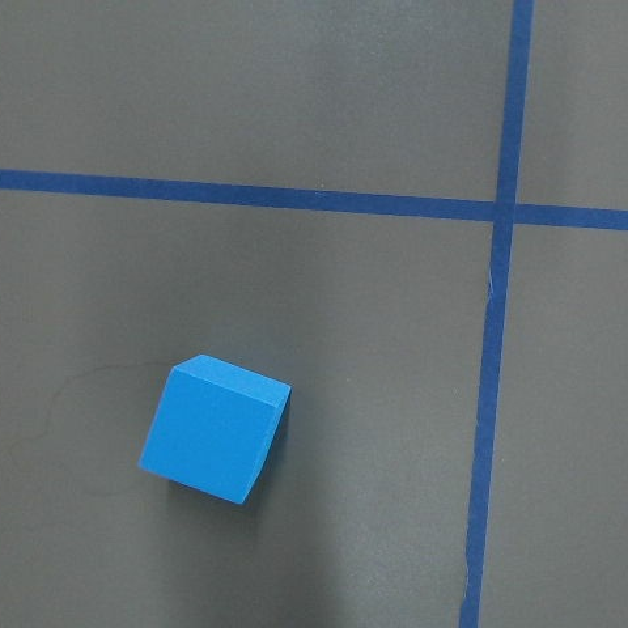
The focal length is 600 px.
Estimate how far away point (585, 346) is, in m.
0.316
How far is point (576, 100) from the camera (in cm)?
30.8
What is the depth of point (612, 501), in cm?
32.2
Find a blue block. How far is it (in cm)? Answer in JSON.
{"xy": [219, 412], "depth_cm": 27.0}
